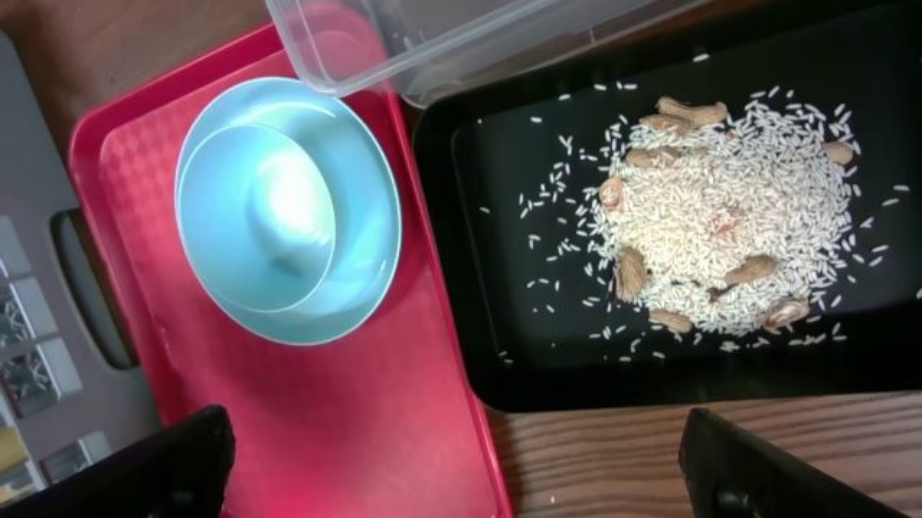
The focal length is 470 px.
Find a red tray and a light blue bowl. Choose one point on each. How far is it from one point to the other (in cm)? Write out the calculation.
Red tray: pixel (356, 410), depth: about 36.0 cm
Light blue bowl: pixel (274, 102), depth: about 31.3 cm
Difference across the image: about 22.7 cm
Depth difference = 36.0 - 31.3 = 4.7 cm
Total distance = sqrt(difference across the image^2 + depth difference^2) = sqrt(22.7^2 + 4.7^2) = 23.2 cm
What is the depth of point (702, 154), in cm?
25.1
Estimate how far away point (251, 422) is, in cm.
39.8
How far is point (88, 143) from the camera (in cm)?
37.9
